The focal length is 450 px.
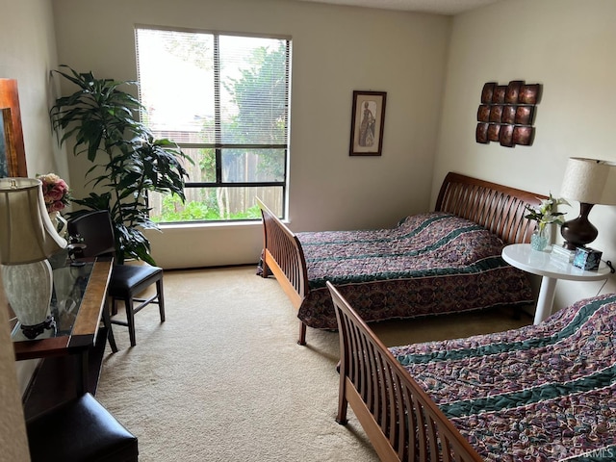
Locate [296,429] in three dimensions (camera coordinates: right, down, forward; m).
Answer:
(-0.06, 1.06, 2.37)

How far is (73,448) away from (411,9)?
175 inches

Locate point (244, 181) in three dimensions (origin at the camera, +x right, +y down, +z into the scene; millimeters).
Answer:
(-646, -508, 4562)

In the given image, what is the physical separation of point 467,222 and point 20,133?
3.46 meters

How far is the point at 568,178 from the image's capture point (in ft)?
9.66

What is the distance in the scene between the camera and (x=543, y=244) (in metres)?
3.23

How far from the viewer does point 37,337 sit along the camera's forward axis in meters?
1.82

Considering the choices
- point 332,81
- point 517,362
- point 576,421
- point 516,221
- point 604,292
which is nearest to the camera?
point 576,421

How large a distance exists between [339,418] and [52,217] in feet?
6.45

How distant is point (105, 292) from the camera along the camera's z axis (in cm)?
228

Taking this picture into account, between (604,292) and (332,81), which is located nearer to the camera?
(604,292)

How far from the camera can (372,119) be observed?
4.66m

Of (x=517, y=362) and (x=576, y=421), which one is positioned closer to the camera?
(x=576, y=421)

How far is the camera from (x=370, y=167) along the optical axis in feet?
15.8

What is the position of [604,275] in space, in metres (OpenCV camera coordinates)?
(1.90, 0.29, 2.84)

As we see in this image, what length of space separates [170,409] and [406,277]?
1.84 meters

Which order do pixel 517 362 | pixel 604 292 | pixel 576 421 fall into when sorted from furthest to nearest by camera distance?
pixel 604 292, pixel 517 362, pixel 576 421

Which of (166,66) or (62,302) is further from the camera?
(166,66)

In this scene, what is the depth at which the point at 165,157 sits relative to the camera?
366 cm

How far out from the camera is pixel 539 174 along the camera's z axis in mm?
3629

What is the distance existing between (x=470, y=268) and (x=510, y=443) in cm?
195

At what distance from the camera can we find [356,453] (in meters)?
2.22

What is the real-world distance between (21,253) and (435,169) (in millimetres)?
4218
